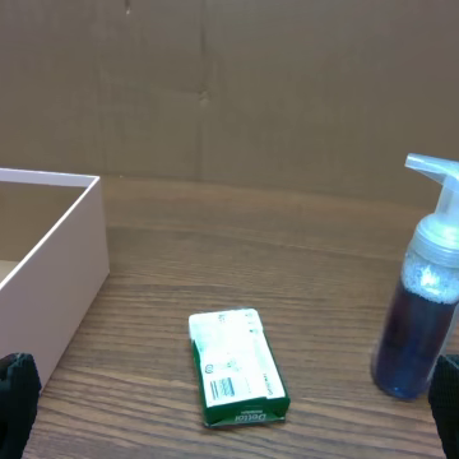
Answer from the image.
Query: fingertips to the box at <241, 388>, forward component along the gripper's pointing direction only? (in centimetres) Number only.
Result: 13.2
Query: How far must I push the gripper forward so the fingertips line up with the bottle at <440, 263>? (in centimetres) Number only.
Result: 15.8
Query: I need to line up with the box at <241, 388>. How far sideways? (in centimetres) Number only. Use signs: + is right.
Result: 0.8
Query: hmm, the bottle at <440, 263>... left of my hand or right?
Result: right
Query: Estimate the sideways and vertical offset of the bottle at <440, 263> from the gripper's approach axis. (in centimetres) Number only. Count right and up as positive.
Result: (13.4, -5.8)
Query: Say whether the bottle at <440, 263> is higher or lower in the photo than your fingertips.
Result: higher
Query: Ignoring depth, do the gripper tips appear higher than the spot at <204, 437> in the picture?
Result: yes
